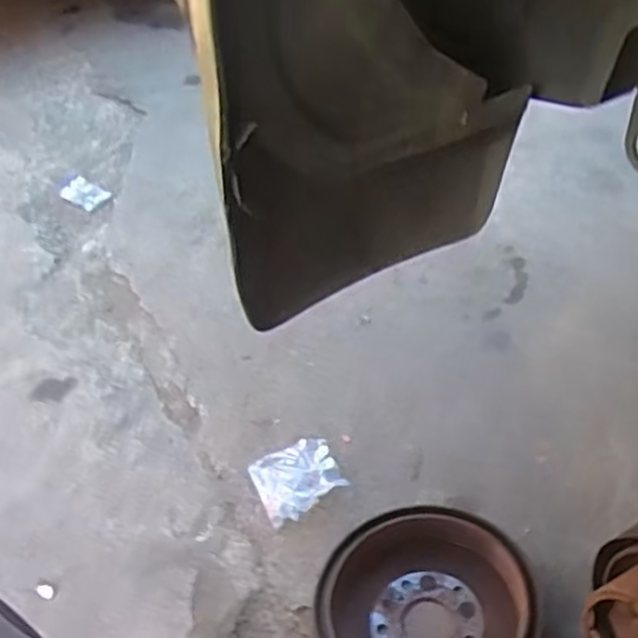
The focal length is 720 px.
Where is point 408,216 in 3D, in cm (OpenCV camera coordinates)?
(8.0, -8.3, 64.9)

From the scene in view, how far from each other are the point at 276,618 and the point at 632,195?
1051 mm

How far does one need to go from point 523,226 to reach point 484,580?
0.75 m

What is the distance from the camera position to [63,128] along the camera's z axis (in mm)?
1761

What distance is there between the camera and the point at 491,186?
0.69m

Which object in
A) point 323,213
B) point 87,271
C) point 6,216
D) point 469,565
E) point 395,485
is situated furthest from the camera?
point 6,216

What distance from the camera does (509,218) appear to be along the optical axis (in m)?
1.40

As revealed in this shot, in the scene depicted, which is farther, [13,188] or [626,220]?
[13,188]

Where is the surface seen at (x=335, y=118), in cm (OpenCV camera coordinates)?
(1.5, -12.1, 50.1)

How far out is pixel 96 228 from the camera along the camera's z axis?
1.49 metres

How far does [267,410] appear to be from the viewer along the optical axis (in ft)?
3.64

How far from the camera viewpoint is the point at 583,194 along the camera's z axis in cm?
143.9

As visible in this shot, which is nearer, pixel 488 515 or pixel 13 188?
pixel 488 515

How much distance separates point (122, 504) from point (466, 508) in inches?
19.34

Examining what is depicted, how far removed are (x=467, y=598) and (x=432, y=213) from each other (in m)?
0.50

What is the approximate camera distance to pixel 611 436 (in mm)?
1015

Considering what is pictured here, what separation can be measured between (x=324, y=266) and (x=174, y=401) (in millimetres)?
611

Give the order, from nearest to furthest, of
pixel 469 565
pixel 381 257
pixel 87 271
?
pixel 381 257
pixel 469 565
pixel 87 271

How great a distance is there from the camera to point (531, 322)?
1213mm

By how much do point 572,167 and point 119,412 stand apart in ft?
3.29

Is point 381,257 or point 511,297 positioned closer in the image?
point 381,257

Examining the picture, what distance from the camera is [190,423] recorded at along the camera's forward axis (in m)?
1.13

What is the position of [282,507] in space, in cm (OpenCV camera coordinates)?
(-4.9, 26.0, 97.9)
